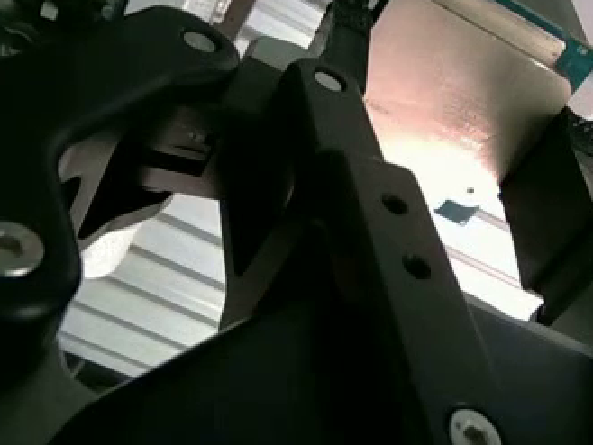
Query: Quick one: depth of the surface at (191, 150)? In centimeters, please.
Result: The camera is 10.8cm from the surface at (191, 150).
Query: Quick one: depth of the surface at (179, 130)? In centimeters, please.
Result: The camera is 10.4cm from the surface at (179, 130).
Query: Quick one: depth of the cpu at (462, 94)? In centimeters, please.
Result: The camera is 14.1cm from the cpu at (462, 94).
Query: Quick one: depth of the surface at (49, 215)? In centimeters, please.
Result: The camera is 7.3cm from the surface at (49, 215).
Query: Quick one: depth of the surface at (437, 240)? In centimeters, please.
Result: The camera is 8.3cm from the surface at (437, 240).
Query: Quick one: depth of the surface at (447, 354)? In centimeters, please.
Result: The camera is 7.0cm from the surface at (447, 354).
